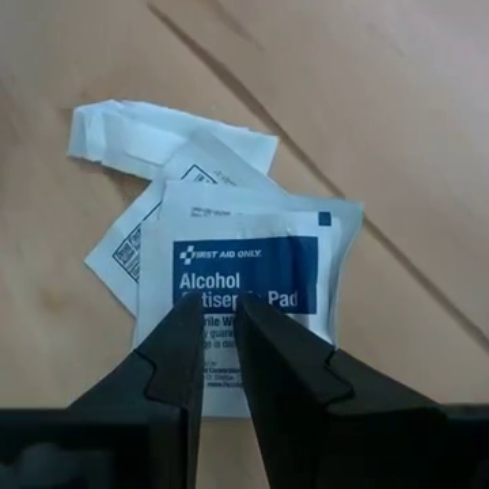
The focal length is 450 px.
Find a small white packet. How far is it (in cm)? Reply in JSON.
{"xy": [219, 257], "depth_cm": 10.9}
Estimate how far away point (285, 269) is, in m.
0.10
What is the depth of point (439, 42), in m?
0.11
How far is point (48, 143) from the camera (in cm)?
13.0
